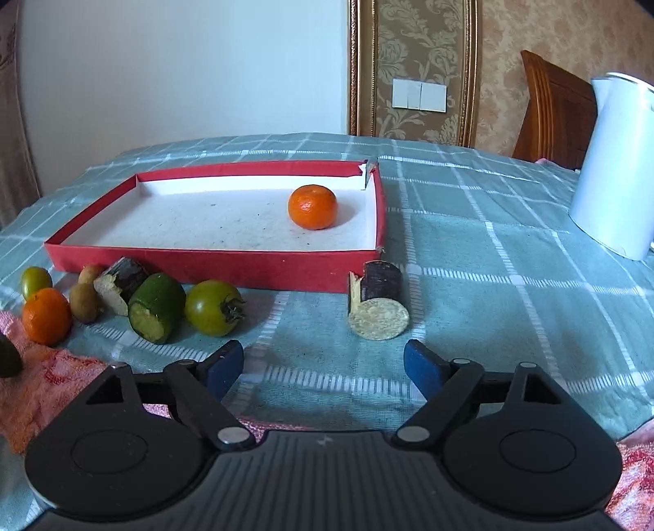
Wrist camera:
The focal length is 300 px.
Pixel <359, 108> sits 77 centimeters from the camera.
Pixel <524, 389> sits 7 centimeters from the camera.
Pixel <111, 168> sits 54 centimeters from the camera.
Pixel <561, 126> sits 75 centimeters from the camera.
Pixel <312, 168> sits 34 centimeters from the camera.
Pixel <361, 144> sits 55 centimeters from the camera.
